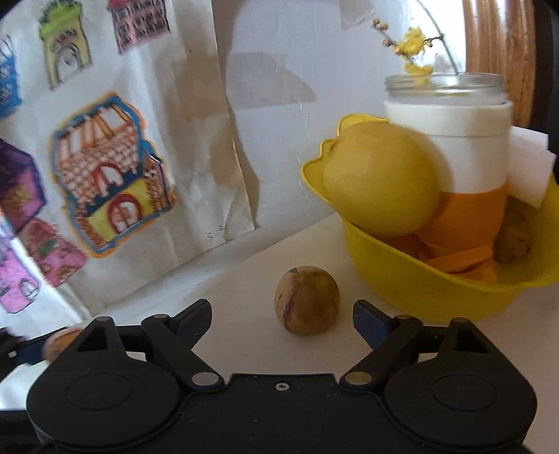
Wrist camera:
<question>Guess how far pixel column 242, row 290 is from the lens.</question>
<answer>23 cm from the camera.</answer>
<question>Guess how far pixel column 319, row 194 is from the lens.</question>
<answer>14 cm from the camera.</answer>
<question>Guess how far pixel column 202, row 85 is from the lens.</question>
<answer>15 cm from the camera.</answer>
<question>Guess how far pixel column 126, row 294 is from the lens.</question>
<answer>20 cm from the camera.</answer>
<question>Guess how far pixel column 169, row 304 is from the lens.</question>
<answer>22 cm from the camera.</answer>
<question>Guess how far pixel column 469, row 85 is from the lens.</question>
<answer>10 cm from the camera.</answer>
